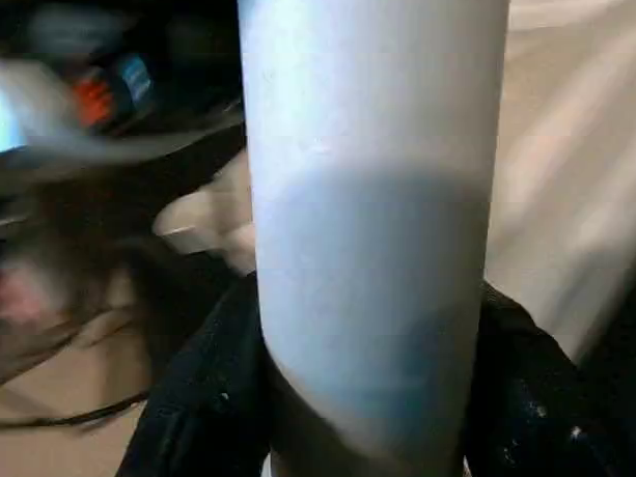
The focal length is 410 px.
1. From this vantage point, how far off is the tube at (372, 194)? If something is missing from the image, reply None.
That's 2.2 inches.
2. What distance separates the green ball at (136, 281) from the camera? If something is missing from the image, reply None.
None
